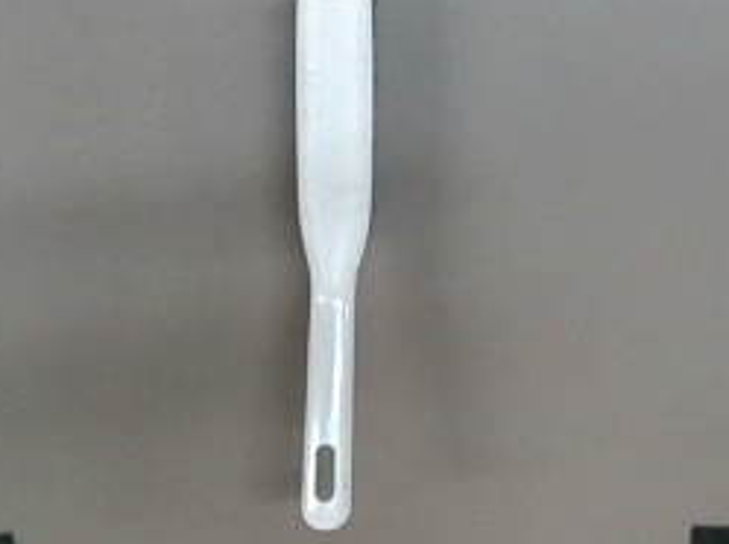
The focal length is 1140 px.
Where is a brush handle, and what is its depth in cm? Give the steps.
Position in the image: (329, 314)
Edges: (325, 528), (331, 294)
Apparent size = √((331 - 325)² + (528 - 294)²) = 234 px
Physical size ≈ 11.5 cm
Depth = focal length · physical size / apparent size = 1140 · 11.5 / 234 = 56.0 cm
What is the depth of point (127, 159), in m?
0.621
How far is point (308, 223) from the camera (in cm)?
58.5
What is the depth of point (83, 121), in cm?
61.8
